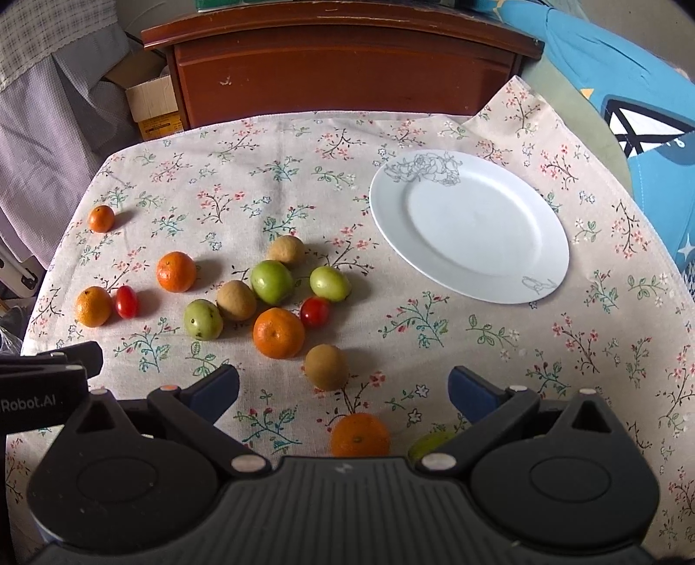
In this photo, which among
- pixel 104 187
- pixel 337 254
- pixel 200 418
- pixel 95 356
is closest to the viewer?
pixel 200 418

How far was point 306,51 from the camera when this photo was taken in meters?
0.30

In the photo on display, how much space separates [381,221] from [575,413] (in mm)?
221

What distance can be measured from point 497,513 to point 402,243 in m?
0.23

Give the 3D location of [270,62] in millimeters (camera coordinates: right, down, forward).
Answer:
(-86, -271, 305)

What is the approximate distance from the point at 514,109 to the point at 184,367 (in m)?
0.45

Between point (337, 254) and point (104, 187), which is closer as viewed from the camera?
point (337, 254)

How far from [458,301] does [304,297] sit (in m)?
0.12

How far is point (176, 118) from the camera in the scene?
46.3 cm

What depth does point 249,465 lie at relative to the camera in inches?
2.23

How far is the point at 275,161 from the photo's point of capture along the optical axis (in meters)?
0.33

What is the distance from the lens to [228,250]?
259 millimetres

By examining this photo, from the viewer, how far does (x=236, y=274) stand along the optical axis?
24.7 centimetres

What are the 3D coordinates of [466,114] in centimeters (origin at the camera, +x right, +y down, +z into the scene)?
(17.3, -25.2, 38.5)

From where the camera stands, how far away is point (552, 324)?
23.2 cm

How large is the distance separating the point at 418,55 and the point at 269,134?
21.0 cm

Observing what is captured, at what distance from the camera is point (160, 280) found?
221 millimetres

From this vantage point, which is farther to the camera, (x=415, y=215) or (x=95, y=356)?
(x=415, y=215)

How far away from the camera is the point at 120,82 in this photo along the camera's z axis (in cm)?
37.7

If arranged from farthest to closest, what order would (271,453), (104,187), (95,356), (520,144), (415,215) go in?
(520,144), (104,187), (415,215), (271,453), (95,356)

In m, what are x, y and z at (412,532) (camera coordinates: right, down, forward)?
(0.011, 0.037, 0.039)

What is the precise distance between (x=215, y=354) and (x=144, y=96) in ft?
1.61

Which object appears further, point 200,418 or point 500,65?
point 500,65
